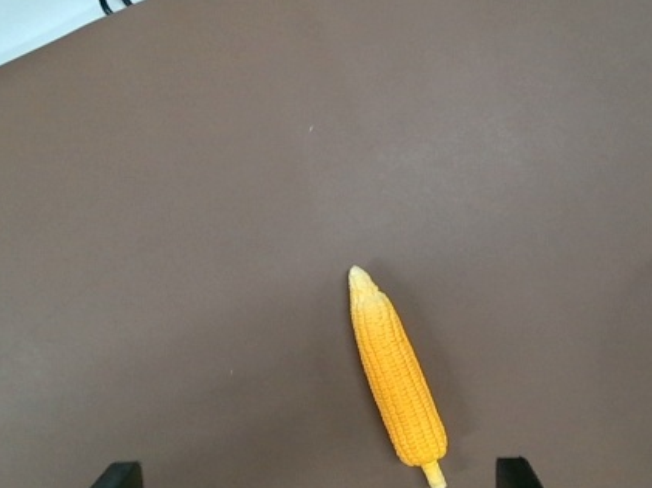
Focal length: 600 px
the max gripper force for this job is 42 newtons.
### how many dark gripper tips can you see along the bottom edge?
there are two dark gripper tips.

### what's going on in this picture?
a yellow ear of corn lies on a plain brown surface, with two dark gripper tips at the bottom edge and part of something white in the top left corner.

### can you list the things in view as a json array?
["yellow ear of corn", "brown surface", "two dark gripper tips", "white item with black loops in the corner"]

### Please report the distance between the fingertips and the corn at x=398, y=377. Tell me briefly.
Looks like 13.9 inches.

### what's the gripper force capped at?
it's capped at 42 newtons.

